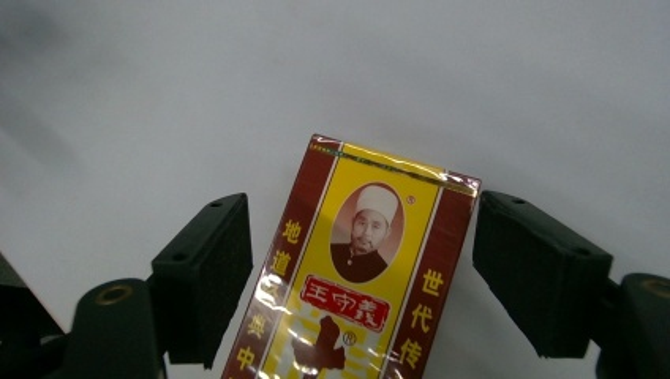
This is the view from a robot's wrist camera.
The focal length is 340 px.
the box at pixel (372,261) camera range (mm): 108
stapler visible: 0
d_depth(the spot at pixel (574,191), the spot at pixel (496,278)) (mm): 38
